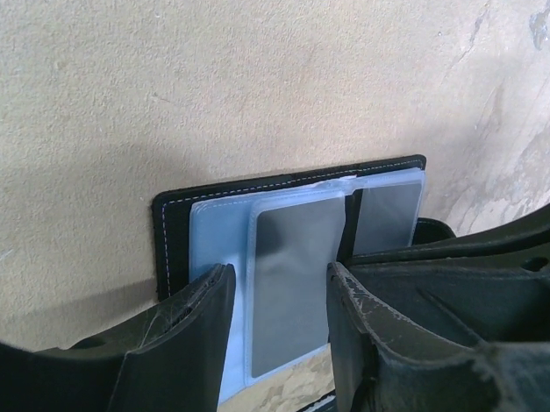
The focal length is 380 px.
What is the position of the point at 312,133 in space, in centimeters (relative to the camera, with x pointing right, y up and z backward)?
(1.7, 3.1, -16.4)

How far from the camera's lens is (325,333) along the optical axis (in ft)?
0.673

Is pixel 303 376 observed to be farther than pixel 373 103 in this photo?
Yes

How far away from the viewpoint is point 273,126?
151mm

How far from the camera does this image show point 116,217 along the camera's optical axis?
127 mm

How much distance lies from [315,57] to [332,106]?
23mm

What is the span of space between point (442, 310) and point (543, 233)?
0.054 metres

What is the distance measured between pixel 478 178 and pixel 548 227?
0.413 ft

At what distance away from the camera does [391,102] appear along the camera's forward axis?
186mm

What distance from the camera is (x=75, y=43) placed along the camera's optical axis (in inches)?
4.14

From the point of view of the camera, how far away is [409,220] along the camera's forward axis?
0.216 m

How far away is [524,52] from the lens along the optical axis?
247 millimetres

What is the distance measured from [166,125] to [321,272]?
0.103m

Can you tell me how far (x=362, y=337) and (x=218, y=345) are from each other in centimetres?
6.0

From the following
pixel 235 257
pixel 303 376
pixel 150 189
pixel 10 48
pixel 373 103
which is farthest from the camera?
pixel 303 376

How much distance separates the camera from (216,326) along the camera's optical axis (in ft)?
0.377

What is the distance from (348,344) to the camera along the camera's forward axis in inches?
3.46

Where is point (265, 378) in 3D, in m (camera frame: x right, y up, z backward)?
(-0.005, -0.088, -0.193)

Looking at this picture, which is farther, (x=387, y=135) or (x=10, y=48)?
(x=387, y=135)

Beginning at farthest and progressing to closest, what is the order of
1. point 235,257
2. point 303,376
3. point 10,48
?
point 303,376
point 235,257
point 10,48

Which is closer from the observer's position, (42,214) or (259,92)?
(42,214)

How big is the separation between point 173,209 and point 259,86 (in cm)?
5.5

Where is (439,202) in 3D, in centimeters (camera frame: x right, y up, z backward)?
(11.1, 0.2, -24.7)
